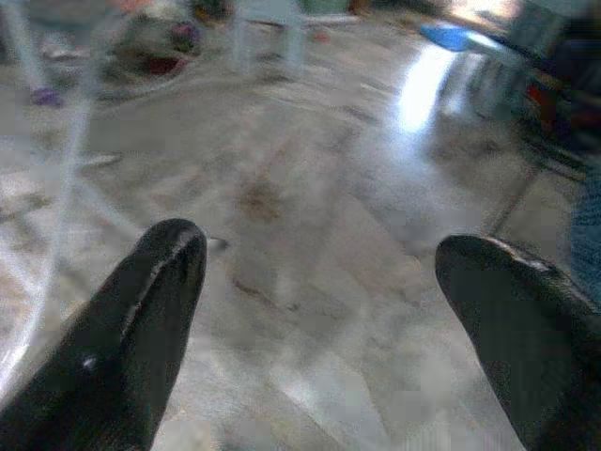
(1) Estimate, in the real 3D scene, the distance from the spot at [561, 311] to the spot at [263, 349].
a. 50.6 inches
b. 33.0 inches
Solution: b
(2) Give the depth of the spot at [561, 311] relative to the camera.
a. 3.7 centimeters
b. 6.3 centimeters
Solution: b
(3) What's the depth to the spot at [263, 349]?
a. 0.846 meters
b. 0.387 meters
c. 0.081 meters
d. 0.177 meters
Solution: a
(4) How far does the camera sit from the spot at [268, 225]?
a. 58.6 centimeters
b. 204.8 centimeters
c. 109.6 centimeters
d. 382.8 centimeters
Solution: c
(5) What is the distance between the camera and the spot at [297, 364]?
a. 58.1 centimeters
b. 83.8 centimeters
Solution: b
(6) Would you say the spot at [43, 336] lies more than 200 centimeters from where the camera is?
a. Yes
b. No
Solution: b
